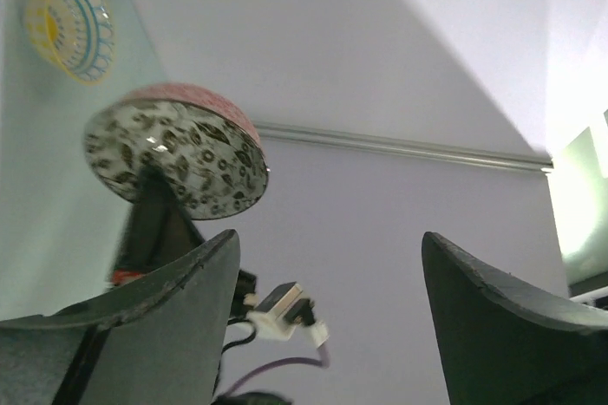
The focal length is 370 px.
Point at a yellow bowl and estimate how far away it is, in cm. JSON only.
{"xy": [68, 27], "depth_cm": 47.0}
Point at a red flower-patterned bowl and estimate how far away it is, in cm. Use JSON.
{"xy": [173, 127], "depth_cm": 24.1}
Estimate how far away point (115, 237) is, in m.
0.671
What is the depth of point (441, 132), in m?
0.875
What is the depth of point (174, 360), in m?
0.086
